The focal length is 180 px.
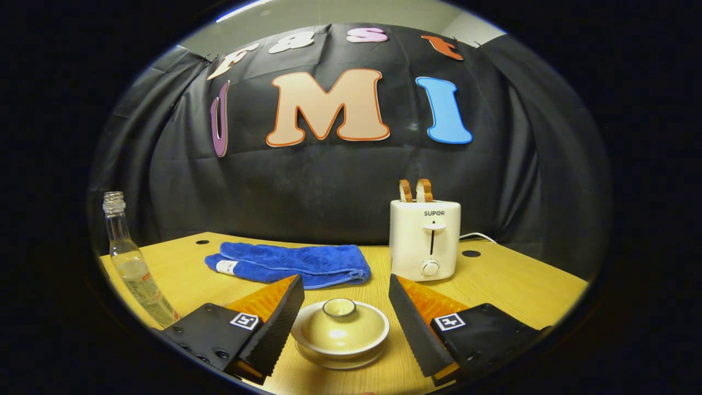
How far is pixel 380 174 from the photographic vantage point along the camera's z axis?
1.662 feet

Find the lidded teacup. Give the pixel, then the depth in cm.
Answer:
(340, 333), 10.8 cm

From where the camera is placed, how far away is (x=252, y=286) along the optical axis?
265 mm

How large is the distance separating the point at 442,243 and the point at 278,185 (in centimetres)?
50.1

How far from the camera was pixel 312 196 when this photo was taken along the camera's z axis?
0.536 metres

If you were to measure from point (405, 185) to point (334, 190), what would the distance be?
230mm

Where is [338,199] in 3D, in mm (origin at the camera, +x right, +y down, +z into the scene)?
(-42, -7, 533)

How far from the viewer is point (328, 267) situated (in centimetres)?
33.1

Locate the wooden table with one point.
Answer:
(521,285)

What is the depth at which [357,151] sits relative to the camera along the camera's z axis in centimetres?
49.8

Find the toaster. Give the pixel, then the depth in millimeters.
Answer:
[424,239], 280 millimeters

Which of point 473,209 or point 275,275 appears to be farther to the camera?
point 473,209

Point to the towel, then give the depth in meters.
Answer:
[288, 264], 0.341 meters

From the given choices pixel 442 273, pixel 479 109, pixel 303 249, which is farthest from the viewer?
pixel 479 109

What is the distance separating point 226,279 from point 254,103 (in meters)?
0.644

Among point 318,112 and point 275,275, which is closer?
point 275,275

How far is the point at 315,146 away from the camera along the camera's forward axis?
0.500m

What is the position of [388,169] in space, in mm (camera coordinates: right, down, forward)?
(109, -110, 503)

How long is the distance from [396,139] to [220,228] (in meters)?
0.794

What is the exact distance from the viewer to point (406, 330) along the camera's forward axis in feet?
0.268

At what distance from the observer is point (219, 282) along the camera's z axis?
0.247 m
